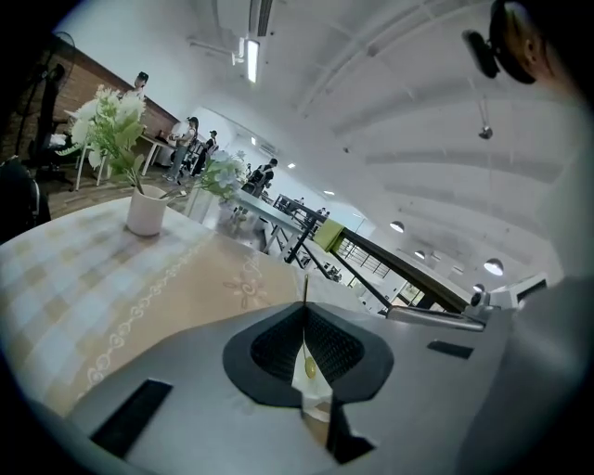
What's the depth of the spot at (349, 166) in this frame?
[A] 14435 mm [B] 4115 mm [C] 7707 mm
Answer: B
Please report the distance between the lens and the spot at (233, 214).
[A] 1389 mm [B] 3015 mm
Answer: B
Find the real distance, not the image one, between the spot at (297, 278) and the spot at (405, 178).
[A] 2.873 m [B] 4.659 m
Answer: B
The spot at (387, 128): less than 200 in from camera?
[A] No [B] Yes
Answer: B
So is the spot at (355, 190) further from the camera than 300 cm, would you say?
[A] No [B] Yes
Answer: B
